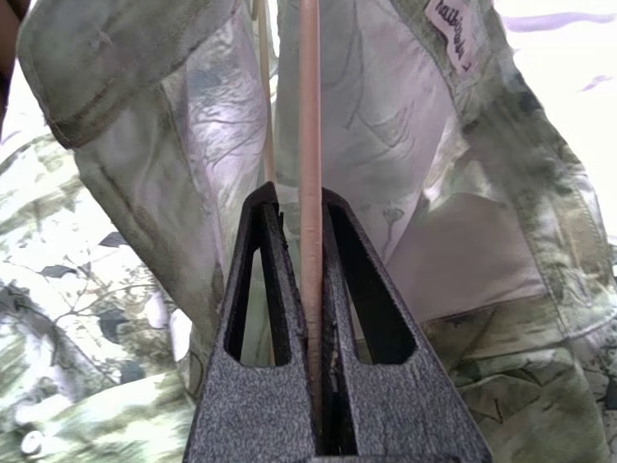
**How far is point x=127, y=380 from me, looking through this camera?**
Relative to the camera, point x=127, y=380 sits at a depth of 30.2 centimetres.

**When you look at this picture and think about how far things are from the camera, which would you say is nearer, point x=31, y=327 or point x=23, y=173?**
When point x=31, y=327 and point x=23, y=173 are compared by distance to the camera, the closer is point x=31, y=327.

**From where this photo was taken, how far away is point x=593, y=2?**
The depth of point x=593, y=2 is 43.8 centimetres.

**From the camera's point of view, is point x=562, y=38 or point x=178, y=362 farther away?**
Depth comparison of point x=178, y=362 and point x=562, y=38: the farther is point x=562, y=38.

**How far does the camera sit from point x=583, y=110?**
The depth at point x=583, y=110 is 37.9 centimetres.

**Estimate how far point x=31, y=327 lies from point x=127, y=380 in the physical scene.**
The distance of point x=127, y=380 from point x=31, y=327 is about 8.7 centimetres.

